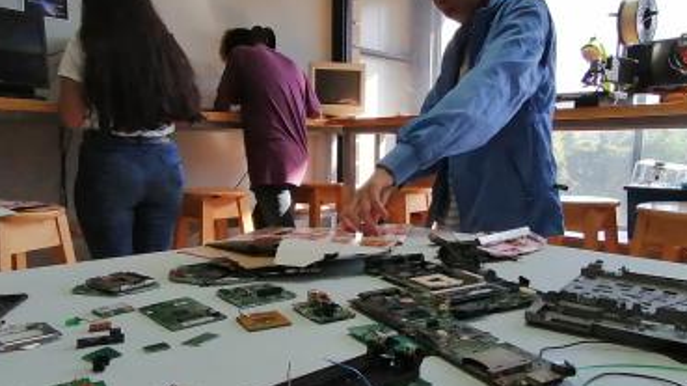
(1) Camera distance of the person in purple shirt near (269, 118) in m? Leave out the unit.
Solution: 2.55
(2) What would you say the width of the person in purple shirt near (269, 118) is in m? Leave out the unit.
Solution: 0.41
